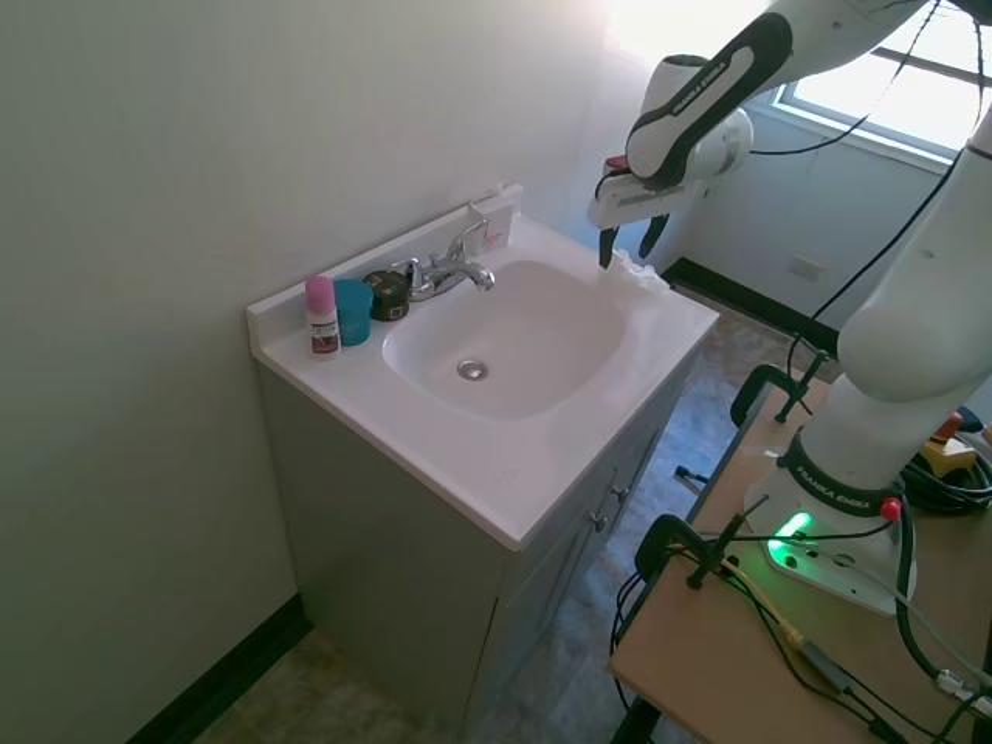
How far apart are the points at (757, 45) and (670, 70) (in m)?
0.200
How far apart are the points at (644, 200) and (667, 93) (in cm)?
17.6
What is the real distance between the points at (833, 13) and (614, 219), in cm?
41.4
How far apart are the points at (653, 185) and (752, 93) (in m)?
0.162
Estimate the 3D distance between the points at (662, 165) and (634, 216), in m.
0.218
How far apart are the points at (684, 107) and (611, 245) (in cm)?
32.0
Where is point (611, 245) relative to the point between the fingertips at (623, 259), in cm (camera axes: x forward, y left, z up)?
-6.2, 3.4, 1.2
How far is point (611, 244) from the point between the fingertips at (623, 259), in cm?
7.5
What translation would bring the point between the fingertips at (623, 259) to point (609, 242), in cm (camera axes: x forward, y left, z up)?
-7.0, 3.8, 1.6
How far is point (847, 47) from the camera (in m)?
0.620
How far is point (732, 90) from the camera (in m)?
0.674
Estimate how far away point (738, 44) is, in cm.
65.6
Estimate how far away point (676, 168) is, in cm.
77.3
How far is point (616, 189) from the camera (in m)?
0.928
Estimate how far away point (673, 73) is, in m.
0.822
